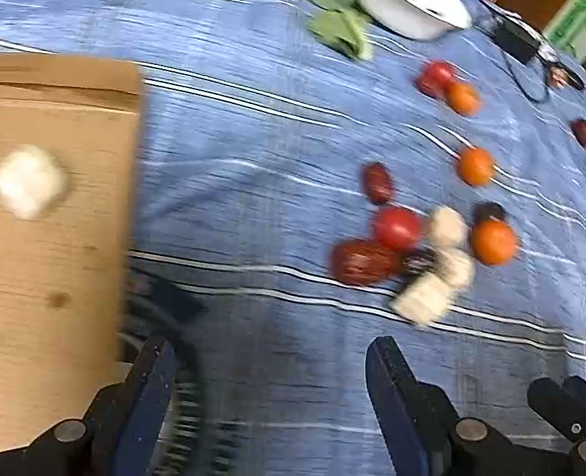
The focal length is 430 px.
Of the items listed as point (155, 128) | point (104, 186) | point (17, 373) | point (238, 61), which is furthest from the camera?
point (238, 61)

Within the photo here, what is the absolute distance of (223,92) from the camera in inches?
11.62

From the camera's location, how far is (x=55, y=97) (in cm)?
23.9

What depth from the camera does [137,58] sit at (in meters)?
0.286

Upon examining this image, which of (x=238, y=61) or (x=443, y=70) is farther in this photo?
(x=443, y=70)

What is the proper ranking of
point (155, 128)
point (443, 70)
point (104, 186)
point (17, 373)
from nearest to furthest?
point (17, 373) → point (104, 186) → point (155, 128) → point (443, 70)

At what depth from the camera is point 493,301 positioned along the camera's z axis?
0.291 m

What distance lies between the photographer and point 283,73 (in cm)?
32.3

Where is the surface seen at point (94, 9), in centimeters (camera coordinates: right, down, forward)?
(-15.3, -17.9, 27.5)

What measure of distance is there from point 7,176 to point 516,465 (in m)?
0.230

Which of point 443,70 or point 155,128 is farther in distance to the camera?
point 443,70

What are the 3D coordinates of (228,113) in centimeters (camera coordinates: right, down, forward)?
(-4.4, -8.7, 28.7)

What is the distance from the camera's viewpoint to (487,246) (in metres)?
0.292

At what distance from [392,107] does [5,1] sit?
0.355 meters

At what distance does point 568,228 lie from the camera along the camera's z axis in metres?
0.370

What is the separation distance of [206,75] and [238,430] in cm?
24.1

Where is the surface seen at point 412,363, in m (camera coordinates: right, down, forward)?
(0.073, 0.076, 0.247)

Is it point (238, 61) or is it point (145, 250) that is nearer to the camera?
point (145, 250)

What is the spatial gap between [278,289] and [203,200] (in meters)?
0.069

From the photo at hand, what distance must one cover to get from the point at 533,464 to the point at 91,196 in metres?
0.236

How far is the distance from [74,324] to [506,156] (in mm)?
379

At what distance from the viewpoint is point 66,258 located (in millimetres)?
203

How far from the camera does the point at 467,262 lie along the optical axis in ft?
0.870
